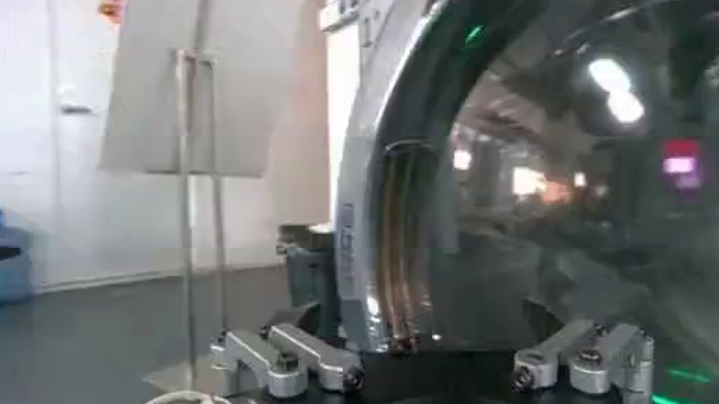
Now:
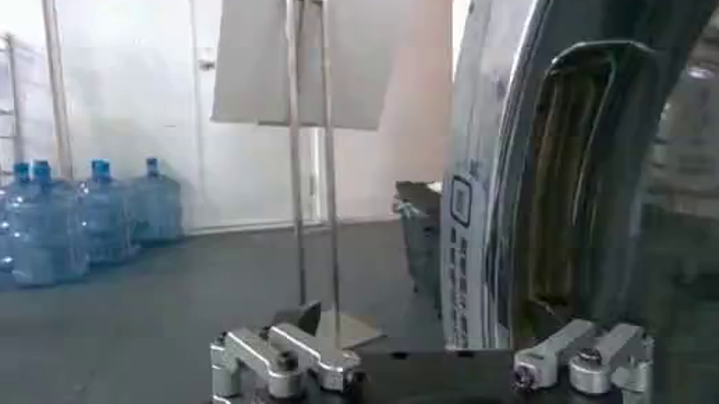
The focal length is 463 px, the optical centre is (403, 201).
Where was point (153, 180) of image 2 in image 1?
out of view
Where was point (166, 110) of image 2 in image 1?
[16, 156]
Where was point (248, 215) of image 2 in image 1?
[115, 267]
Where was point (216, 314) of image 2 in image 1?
[93, 366]
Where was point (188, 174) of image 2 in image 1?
[42, 226]
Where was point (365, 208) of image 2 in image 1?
[245, 254]
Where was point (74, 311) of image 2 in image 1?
out of view
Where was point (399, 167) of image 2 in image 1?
[283, 211]
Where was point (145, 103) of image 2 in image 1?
out of view
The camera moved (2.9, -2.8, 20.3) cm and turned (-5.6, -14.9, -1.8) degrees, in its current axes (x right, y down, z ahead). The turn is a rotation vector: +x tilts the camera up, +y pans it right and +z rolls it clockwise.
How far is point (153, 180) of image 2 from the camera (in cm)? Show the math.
Same point in image 1: out of view, so can't triangulate
Estimated depth ≈ 318.9 cm
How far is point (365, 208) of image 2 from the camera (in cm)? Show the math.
Same point in image 1: (245, 254)
Lens distortion: small
Without the rotation = (245, 254) rotated by (5.6, 14.9, 1.8) degrees = (371, 204)
Disparity in x = 371 - 365 = 6 px, too small to triangulate
Estimated depth ≈ 384.2 cm
